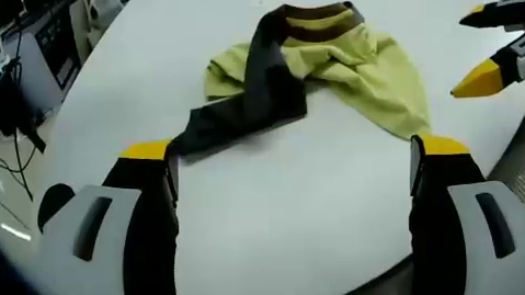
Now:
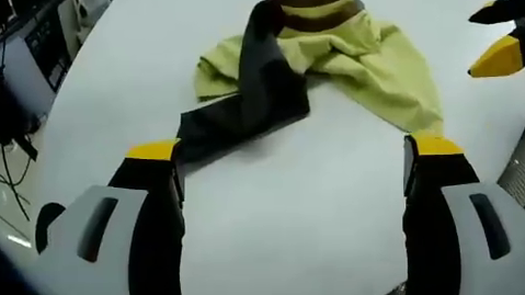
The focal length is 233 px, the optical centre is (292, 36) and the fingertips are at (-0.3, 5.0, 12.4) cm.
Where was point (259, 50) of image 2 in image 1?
[264, 56]
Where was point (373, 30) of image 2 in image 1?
[369, 42]
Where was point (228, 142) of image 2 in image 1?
[231, 135]
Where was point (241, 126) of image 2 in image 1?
[243, 123]
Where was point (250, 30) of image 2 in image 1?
[257, 38]
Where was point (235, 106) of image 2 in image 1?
[239, 106]
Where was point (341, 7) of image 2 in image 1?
[340, 20]
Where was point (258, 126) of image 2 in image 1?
[259, 123]
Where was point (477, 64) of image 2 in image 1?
[459, 86]
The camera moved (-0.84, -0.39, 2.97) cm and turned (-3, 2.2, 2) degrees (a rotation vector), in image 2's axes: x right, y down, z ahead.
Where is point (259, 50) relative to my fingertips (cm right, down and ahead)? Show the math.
Match in image 1: (264, 56)
Lens distortion: small
Corrected for the turn = (264, 56) rotated by (3, -2.2, -2) degrees = (255, 45)
Parallax in y = 45 − 50 = -5 px, too small to triangulate
Depth by eye ≈ 23.4 cm
Right of the camera = (x − centre x) × depth / focal length = (259 − 292) × 23.4 / 233 = -3.3 cm
Down from the camera = (y − centre y) × depth / focal length = (50 − 36) × 23.4 / 233 = 1.4 cm
From the fingertips = (right, down, depth) − fingertips = (-3.3, 1.4, 23.4) − (-0.3, 5.0, 12.4) = (-3.0, -3.6, 11.0) cm
Between the fingers? no
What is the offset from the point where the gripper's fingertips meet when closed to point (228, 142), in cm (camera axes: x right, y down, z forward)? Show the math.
Match in image 1: (231, 135)
Lens distortion: noticeable, but triangulation still works here
Corrected for the turn = (231, 135) rotated by (3, -2.2, -2) degrees = (226, 124)
Parallax in y = 124 − 142 = -18 px
Pixels from centre = 124 − 36 = 88 px
Depth = (focal length × move down − pixels from centre × move ahead) / parallax = (233 × (-0.39) − 88 × 2.97) / (-18) = (-90.87 − 261.36) / (-18) = -352.23 / (-18) = 19.6 cm
Right of the camera ≈ -6.0 cm
Down from the camera ≈ 9.8 cm
From the fingertips = (right, down, depth) − fingertips = (-6.0, 9.8, 19.6) − (-0.3, 5.0, 12.4) = (-5.7, 4.8, 7.2) cm
Between the fingers? no
